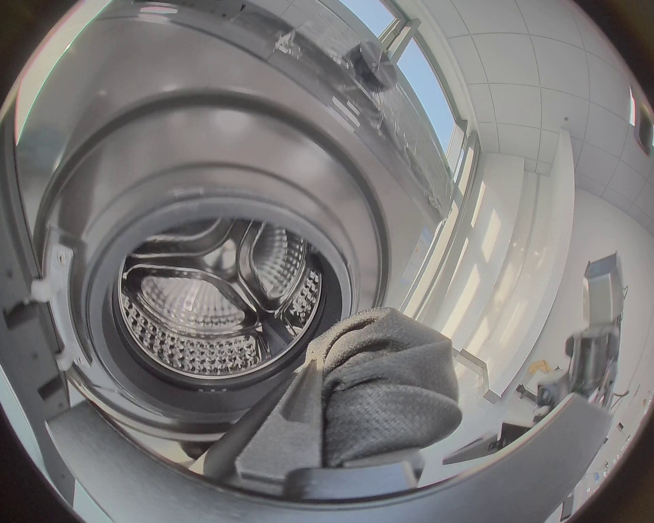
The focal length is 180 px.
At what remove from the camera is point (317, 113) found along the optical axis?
12.2 cm

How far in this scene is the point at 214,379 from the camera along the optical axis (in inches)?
9.41

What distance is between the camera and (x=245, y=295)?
1.499 feet

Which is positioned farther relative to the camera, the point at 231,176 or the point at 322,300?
the point at 322,300

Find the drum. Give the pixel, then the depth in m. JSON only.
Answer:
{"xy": [212, 300], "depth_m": 0.409}

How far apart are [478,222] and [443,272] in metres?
0.844

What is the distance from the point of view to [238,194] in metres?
0.121

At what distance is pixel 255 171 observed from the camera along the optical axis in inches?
5.01

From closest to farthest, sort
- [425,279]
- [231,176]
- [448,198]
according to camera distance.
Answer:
1. [231,176]
2. [448,198]
3. [425,279]

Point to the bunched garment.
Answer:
(388,382)

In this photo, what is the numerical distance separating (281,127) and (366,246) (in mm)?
165

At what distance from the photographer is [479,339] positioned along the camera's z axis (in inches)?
67.97

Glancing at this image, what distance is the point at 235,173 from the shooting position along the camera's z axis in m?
0.119

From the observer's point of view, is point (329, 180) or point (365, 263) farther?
point (365, 263)

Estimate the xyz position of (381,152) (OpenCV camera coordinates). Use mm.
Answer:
(60, -120, 172)

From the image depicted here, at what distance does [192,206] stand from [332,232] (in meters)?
0.132

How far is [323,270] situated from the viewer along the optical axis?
0.243 meters

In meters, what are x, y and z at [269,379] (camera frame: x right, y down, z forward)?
(-0.106, 0.219, 0.278)

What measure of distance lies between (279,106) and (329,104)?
45 mm
